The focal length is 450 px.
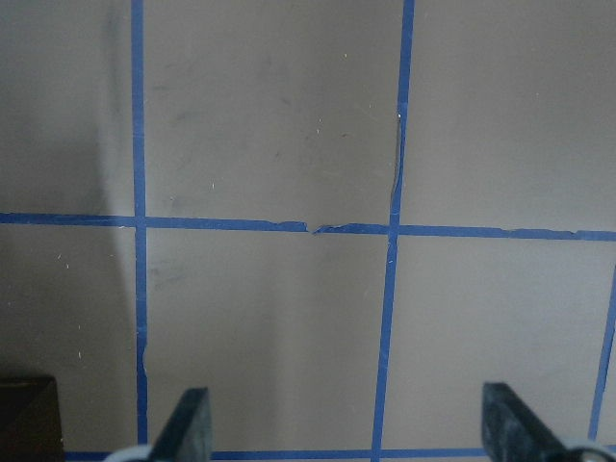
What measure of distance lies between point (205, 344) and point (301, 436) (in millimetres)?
141

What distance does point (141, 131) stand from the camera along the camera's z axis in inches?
15.71

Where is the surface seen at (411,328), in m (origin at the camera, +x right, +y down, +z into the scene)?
(0.103, 0.097, 0.451)

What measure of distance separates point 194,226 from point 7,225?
168 mm

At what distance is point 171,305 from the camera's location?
0.43 metres

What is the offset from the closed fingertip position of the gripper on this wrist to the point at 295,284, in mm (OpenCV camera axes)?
(-26, -7, 274)

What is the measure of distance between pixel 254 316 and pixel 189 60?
24.3 cm

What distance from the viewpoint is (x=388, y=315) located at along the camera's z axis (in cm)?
44.7

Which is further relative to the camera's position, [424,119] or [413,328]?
[413,328]

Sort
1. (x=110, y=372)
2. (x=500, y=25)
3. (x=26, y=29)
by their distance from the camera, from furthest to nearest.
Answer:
(x=110, y=372)
(x=500, y=25)
(x=26, y=29)

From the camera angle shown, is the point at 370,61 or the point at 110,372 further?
the point at 110,372

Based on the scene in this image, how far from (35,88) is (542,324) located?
534 millimetres

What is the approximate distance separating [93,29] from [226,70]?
0.383 ft

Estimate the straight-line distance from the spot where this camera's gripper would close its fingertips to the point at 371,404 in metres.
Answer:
0.33

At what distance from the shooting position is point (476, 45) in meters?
0.41

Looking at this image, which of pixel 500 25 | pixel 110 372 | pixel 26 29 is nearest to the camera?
pixel 26 29

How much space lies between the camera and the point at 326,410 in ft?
1.51

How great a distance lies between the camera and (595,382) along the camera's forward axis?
47.9 centimetres

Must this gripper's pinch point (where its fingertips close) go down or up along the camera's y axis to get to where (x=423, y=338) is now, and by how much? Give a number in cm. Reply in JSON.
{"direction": "down", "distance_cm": 5.0}

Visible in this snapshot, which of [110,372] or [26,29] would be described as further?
[110,372]

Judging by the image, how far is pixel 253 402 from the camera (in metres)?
0.45

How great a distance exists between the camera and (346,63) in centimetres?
40.3

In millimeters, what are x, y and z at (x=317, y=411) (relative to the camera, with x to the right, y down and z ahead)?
(8, 184, 459)

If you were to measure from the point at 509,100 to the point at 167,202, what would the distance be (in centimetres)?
33.3

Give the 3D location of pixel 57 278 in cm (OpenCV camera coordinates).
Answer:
(-23.5, 4.3, 41.5)

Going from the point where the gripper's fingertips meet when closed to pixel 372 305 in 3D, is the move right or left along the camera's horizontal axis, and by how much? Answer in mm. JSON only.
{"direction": "right", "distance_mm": 51}

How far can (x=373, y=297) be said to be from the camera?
0.44 metres
